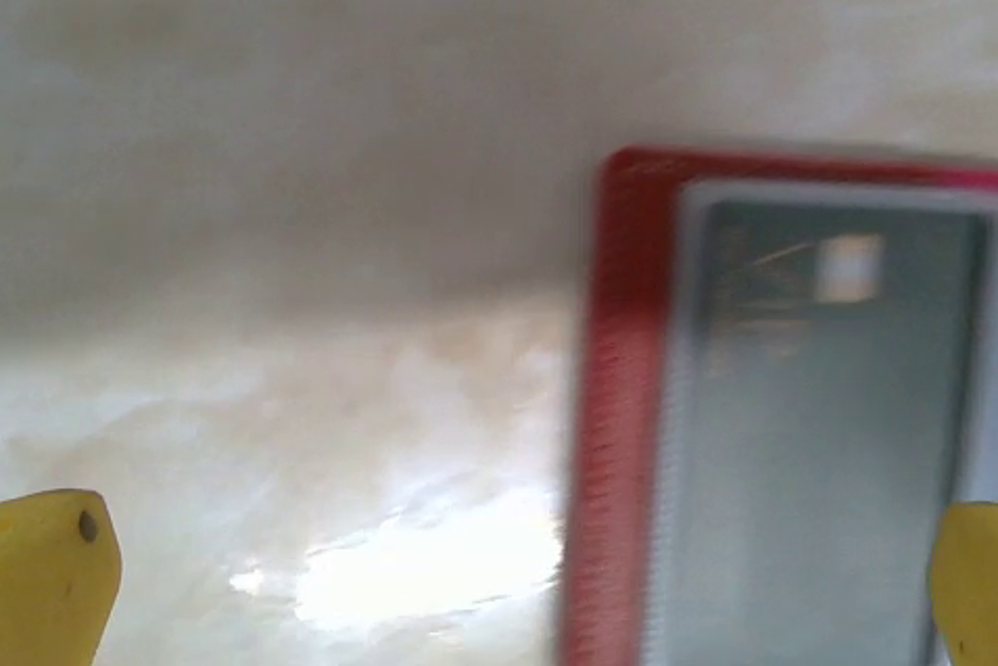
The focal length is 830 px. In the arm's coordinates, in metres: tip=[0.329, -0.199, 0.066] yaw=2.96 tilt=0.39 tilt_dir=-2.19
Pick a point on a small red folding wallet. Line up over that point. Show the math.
Small red folding wallet: pixel (838, 347)
Going straight down, the gripper lands at: (473, 406)
Error right in the picture ~ 0.061 m
Error up in the picture ~ 0.012 m
Picture right, in the arm's axes = (cos(yaw), sin(yaw)) = (cos(2.96), sin(2.96)) = (-0.984, 0.181)
Picture up, in the arm's axes = (-sin(yaw), cos(yaw)) = (-0.181, -0.984)
Move = error right * picture right + error up * picture up = 0.061 * (-0.984, 0.181) + 0.012 * (-0.181, -0.984) = (-0.062, -0.001) m
Target = tip + move = (0.329, -0.199) + (-0.062, -0.001) = (0.267, -0.200) m
Distance to move = sqrt((-0.062)**2 + (-0.001)**2) = 0.062 m
Lined up before moving (within 0.02 m)? 0.062 >= 0.02, so no
